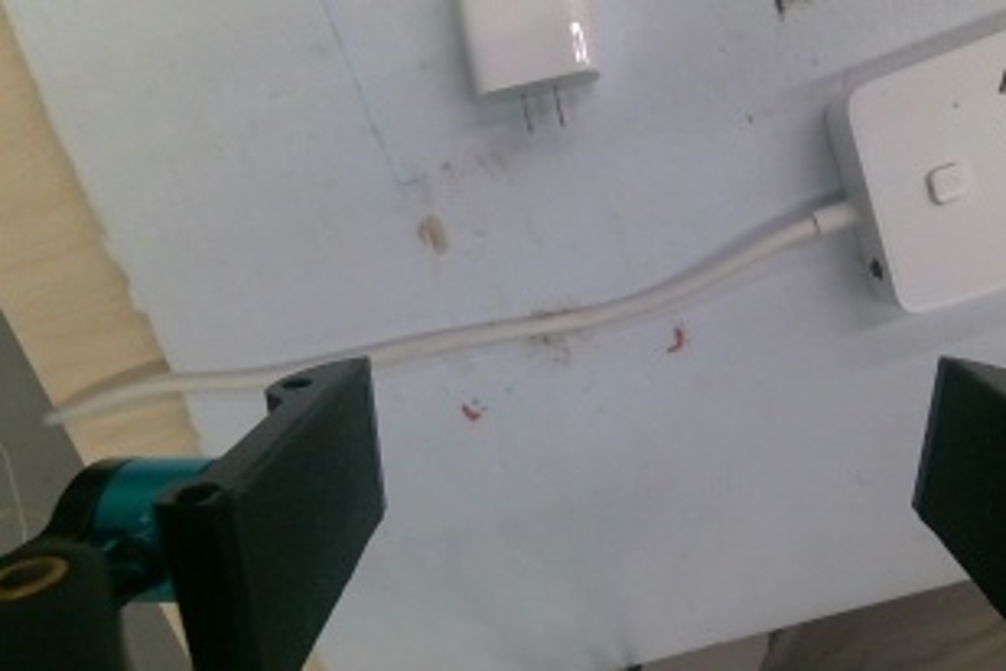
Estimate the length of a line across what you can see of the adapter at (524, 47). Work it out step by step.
Actual span ~ 4.7 cm
Edge pixels: (467, 47), (590, 47)
Apparent span = 590 - 467 = 123 px
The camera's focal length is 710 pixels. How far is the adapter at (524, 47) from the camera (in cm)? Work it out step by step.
Depth = focal length * actual span / apparent span = 710 * 4.7 / 123 = 27.1 cm
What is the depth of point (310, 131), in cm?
29.3
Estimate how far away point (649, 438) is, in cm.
31.3
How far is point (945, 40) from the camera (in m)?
0.263
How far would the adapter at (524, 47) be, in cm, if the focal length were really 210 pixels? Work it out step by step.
Depth = focal length * actual span / apparent span = 210 * 4.7 / 123 = 8.0 cm
